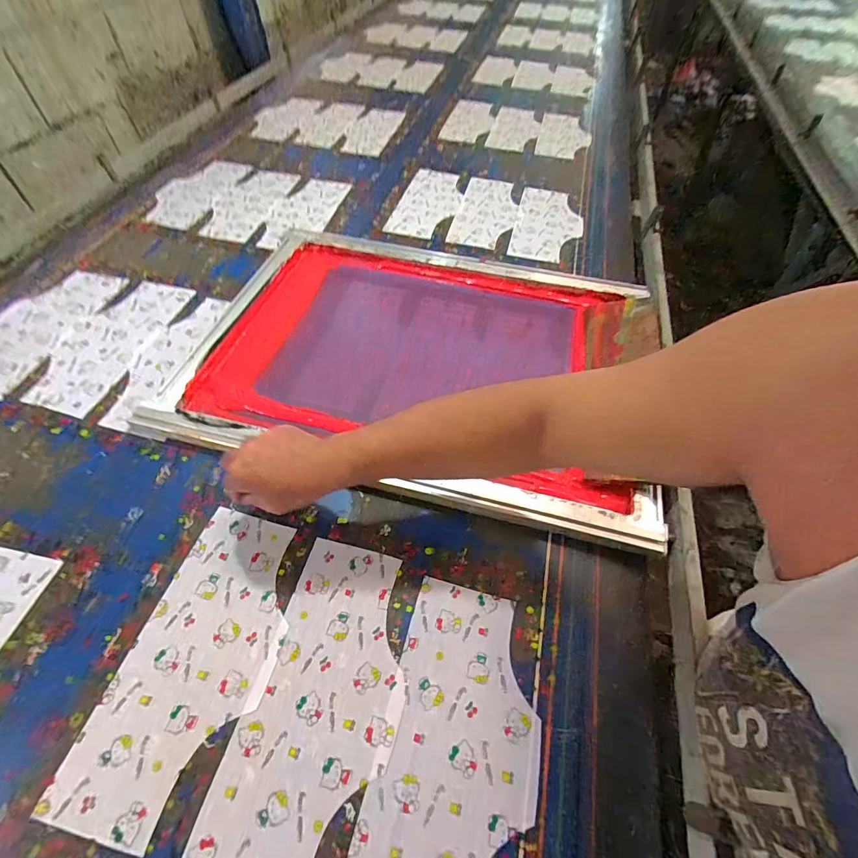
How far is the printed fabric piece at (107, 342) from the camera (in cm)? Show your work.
Opposite edges: (159, 284), (47, 409)
Real size ≈ 29.2 cm
Apparent size = √((159 − 47)² + (409 − 284)²) = 168 px
Focal length ≈ 420 px
Distance from the camera = focal length × real size / apparent size = 420 × 29.2 / 168 = 73.0 cm
